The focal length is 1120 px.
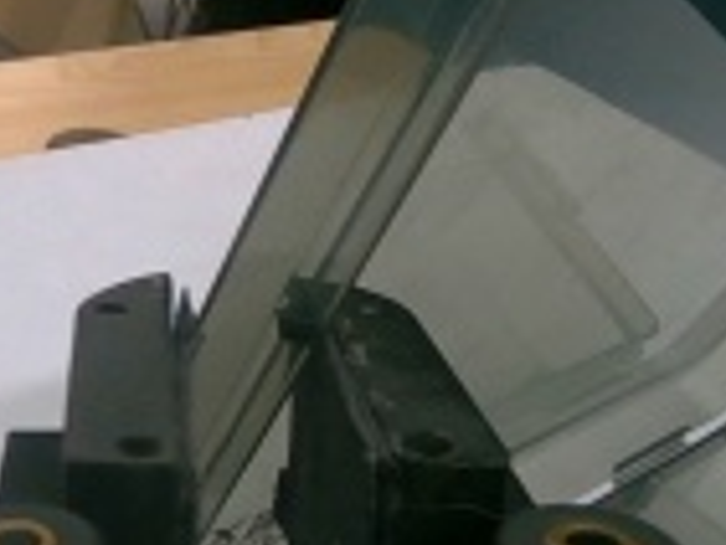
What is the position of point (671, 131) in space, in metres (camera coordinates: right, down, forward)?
(0.044, -0.020, 0.181)

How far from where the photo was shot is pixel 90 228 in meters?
0.337

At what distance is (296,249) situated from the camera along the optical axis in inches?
3.98

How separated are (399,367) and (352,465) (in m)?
0.011

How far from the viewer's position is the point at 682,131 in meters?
0.183

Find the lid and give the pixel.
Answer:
(677,79)

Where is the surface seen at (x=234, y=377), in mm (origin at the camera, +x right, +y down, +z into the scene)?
(-12, 10, 107)

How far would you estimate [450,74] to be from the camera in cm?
9.3

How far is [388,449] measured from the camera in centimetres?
8.1

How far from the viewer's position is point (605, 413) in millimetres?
243

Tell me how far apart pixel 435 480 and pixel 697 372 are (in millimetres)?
198

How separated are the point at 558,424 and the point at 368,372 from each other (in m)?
0.148

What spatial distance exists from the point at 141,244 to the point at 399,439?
10.58 inches

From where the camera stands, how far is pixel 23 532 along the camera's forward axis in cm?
6.8

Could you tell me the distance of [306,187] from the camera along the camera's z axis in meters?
0.099
